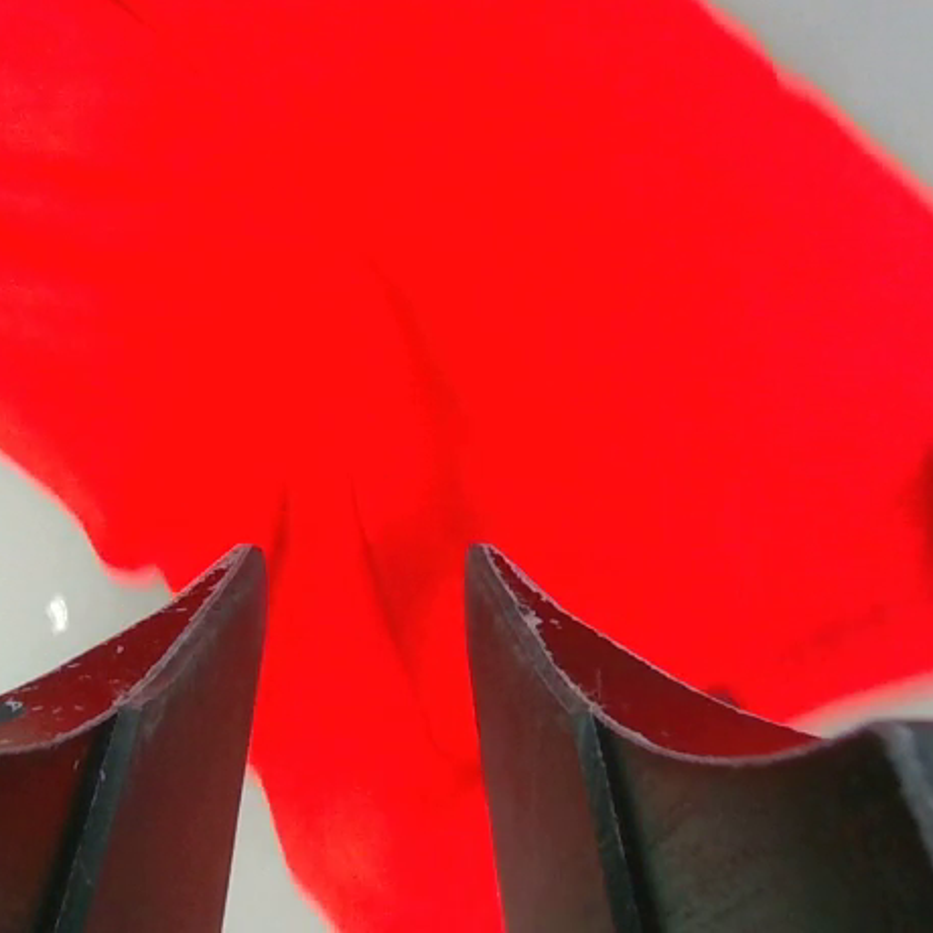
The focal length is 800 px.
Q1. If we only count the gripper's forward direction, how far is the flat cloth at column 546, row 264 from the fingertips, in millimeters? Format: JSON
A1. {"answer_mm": 81}

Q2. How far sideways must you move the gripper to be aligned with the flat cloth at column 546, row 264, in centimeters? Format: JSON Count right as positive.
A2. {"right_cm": 4.4}

